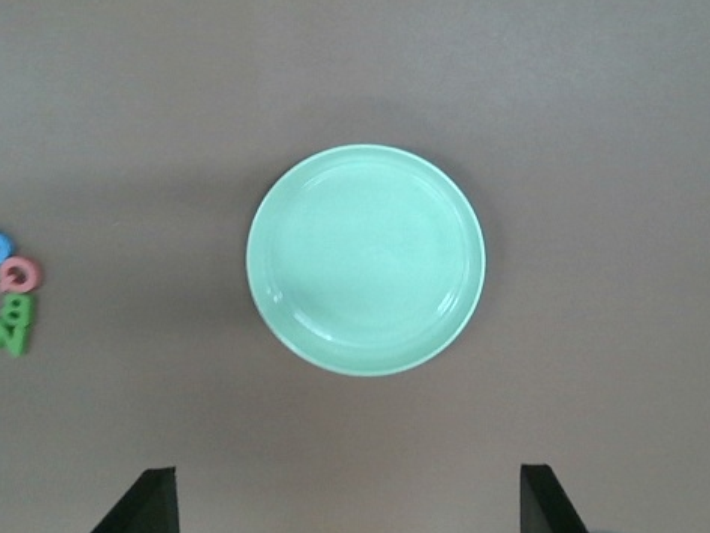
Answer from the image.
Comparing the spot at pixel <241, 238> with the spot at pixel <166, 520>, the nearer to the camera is the spot at pixel <166, 520>.
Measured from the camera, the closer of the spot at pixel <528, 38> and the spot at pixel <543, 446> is the spot at pixel <528, 38>.
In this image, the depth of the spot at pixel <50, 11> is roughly 476 millimeters.
